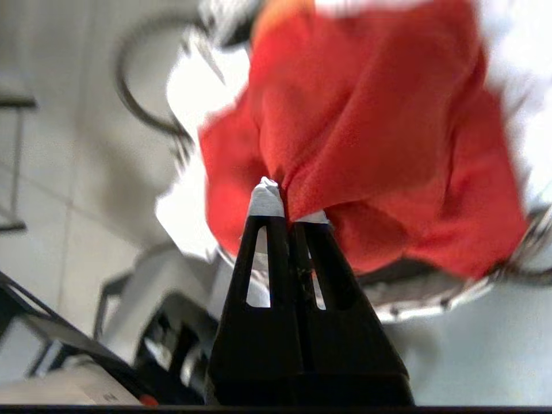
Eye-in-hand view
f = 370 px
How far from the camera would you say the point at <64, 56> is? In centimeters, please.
95.3 centimeters
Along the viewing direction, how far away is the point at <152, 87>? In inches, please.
32.5 inches
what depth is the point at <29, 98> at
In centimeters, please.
106.6 centimeters
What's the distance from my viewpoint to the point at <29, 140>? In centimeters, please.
110.9 centimeters
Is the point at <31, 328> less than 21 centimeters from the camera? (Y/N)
N
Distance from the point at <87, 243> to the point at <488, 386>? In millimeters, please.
1018 millimeters
